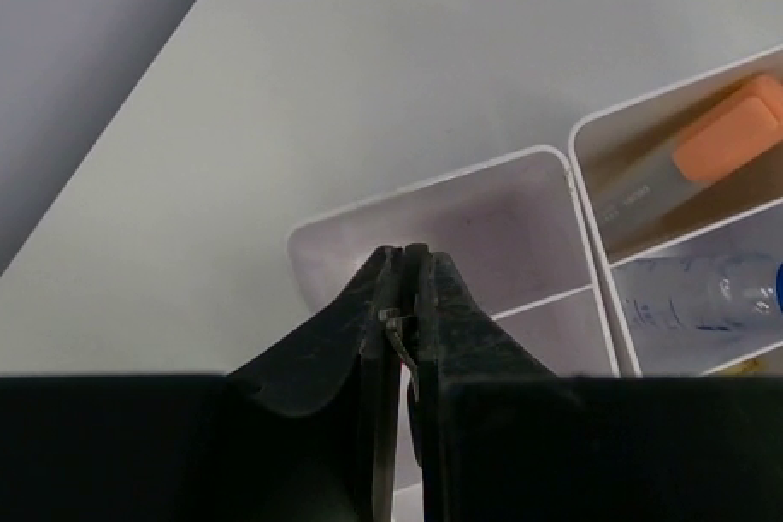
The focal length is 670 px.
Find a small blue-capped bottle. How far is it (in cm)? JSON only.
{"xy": [739, 291], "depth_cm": 26.1}
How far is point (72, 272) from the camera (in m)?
0.346
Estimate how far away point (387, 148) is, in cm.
34.9
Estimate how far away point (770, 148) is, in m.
0.247
